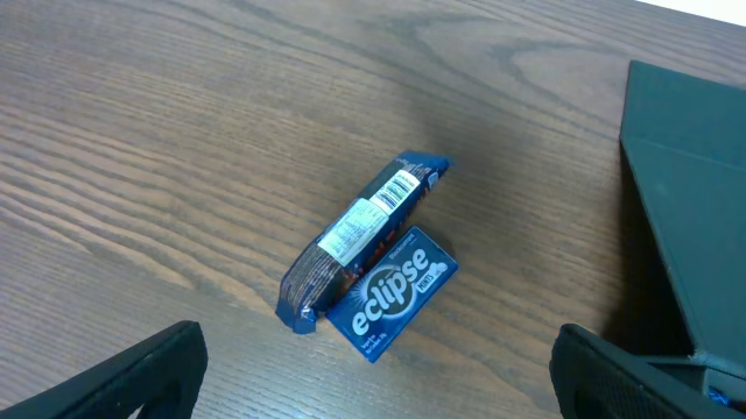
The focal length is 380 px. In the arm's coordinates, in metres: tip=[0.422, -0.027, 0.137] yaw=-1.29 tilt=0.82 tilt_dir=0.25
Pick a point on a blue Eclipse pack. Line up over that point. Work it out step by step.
Blue Eclipse pack: pixel (391, 291)
Spot straight below the gripper: (365, 350)
Gap right in the picture ≈ 0.014 m
Gap up in the picture ≈ 0.033 m
Picture right, in the arm's axes = (cos(yaw), sin(yaw)) = (cos(-1.29), sin(-1.29)) = (0.277, -0.961)
Picture up, in the arm's axes = (-sin(yaw), cos(yaw)) = (0.961, 0.277)
Move = gap right * picture right + gap up * picture up = 0.014 * (0.277, -0.961) + 0.033 * (0.961, 0.277) = (0.036, -0.004) m
Target = tip + move = (0.422, -0.027) + (0.036, -0.004) = (0.458, -0.031) m
Length of the move = sqrt(0.036^2 + (-0.004)^2) = 0.036 m
Lined up to begin with (within 0.02 m)? 0.036 >= 0.02, so no
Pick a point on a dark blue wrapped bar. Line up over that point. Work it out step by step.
Dark blue wrapped bar: pixel (356, 239)
Spot straight below the gripper: (365, 350)
Gap right in the picture ≈ -0.007 m
Gap up in the picture ≈ 0.062 m
Picture right, in the arm's axes = (cos(yaw), sin(yaw)) = (cos(-1.29), sin(-1.29)) = (0.277, -0.961)
Picture up, in the arm's axes = (-sin(yaw), cos(yaw)) = (0.961, 0.277)
Move = gap right * picture right + gap up * picture up = -0.007 * (0.277, -0.961) + 0.062 * (0.961, 0.277) = (0.058, 0.024) m
Target = tip + move = (0.422, -0.027) + (0.058, 0.024) = (0.480, -0.003) m
Length of the move = sqrt(0.058^2 + 0.024^2) = 0.063 m
Lined up to begin with (within 0.02 m)? 0.063 >= 0.02, so no
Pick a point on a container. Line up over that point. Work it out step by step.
Container: pixel (688, 198)
Spot straight below the gripper: (365, 350)
Gap right in the picture ≈ 0.202 m
Gap up in the picture ≈ 0.092 m
Picture right, in the arm's axes = (cos(yaw), sin(yaw)) = (cos(-1.29), sin(-1.29)) = (0.277, -0.961)
Picture up, in the arm's axes = (-sin(yaw), cos(yaw)) = (0.961, 0.277)
Move = gap right * picture right + gap up * picture up = 0.202 * (0.277, -0.961) + 0.092 * (0.961, 0.277) = (0.144, -0.169) m
Target = tip + move = (0.422, -0.027) + (0.144, -0.169) = (0.566, -0.196) m
Length of the move = sqrt(0.144^2 + (-0.169)^2) = 0.222 m
Lined up to begin with (within 0.02 m)? 0.222 >= 0.02, so no
